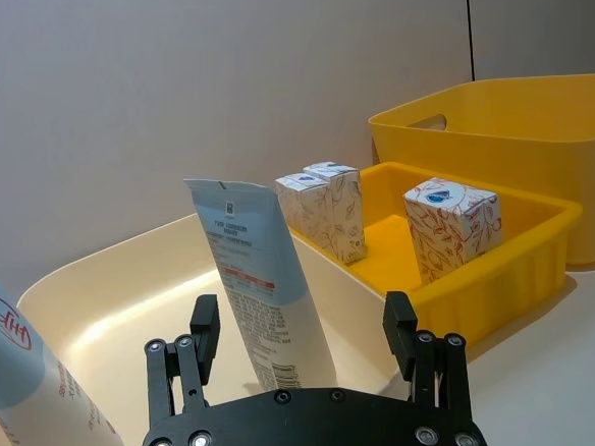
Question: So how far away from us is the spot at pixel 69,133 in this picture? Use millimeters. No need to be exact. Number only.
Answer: 399

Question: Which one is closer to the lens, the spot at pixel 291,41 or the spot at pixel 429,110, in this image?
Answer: spot at pixel 291,41

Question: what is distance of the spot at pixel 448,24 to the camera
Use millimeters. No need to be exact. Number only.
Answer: 542

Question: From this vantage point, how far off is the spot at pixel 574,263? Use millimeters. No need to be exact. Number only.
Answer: 339

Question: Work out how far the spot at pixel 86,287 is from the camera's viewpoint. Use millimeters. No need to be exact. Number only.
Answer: 430

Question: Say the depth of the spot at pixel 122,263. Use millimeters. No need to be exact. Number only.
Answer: 444

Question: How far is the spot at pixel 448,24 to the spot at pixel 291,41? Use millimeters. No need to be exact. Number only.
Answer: 230

